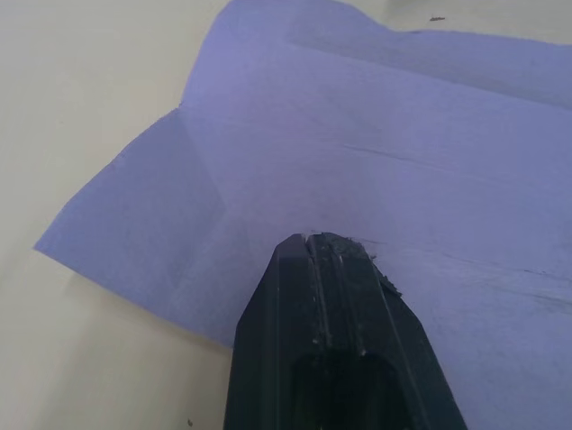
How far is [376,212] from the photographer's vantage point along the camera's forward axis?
105 millimetres

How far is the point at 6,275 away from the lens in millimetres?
90

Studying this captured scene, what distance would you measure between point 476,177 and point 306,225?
5.6cm

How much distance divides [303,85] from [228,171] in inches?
1.61

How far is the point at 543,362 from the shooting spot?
8.3 cm

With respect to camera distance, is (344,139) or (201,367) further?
(344,139)

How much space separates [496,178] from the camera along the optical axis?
4.28 inches

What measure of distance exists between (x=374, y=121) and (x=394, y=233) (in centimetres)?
4.0

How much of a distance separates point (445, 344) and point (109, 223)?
0.291 ft

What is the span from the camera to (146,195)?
96 mm

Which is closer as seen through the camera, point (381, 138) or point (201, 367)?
point (201, 367)

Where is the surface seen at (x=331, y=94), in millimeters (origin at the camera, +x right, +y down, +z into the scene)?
(15, -41, 121)

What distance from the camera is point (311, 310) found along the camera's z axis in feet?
0.200

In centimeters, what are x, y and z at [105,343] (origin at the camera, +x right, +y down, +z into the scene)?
(-4.3, 3.1, 8.4)

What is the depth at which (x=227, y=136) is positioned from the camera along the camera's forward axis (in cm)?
11.4

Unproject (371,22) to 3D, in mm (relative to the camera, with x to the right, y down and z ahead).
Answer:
(34, -76, 139)

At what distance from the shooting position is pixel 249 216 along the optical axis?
0.339 feet

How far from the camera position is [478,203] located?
0.105 metres

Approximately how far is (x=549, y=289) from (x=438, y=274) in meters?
0.028
